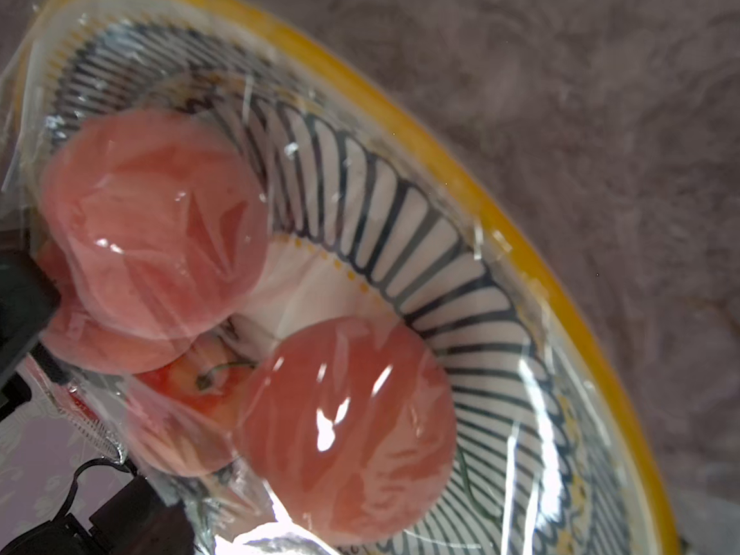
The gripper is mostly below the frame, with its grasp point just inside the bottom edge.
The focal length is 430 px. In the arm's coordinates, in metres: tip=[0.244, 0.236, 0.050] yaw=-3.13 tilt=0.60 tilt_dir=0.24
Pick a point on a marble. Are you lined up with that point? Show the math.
Marble: pixel (721, 88)
Spot straight below the gripper: (480, 403)
Gap right in the image: about 0.029 m
Gap up in the image: about 0.083 m
Image right, in the arm's axes = (cos(yaw), sin(yaw)) = (cos(-3.13), sin(-3.13)) = (-1.000, -0.012)
Image up, in the arm's axes = (-sin(yaw), cos(yaw)) = (0.012, -1.000)
Move = gap right * image right + gap up * image up = 0.029 * (-1.000, -0.012) + 0.083 * (0.012, -1.000) = (-0.028, -0.083) m
New position = tip + move = (0.244, 0.236) + (-0.028, -0.083) = (0.216, 0.153) m
Distance to move = sqrt((-0.028)^2 + (-0.083)^2) = 0.088 m
Lined up (within 0.02 m)? 0.088 >= 0.02, so no
